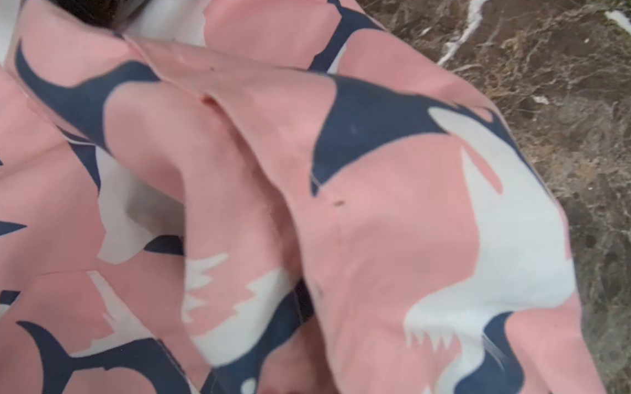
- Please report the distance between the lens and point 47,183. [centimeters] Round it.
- Around 15 cm.
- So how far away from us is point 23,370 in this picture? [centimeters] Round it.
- 14 cm from the camera.
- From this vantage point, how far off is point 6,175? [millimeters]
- The depth is 154 mm.
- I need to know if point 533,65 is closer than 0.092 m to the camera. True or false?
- false
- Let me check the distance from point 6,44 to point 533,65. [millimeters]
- Looks like 241 mm.
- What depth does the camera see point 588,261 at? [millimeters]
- Somewhere near 181 mm.
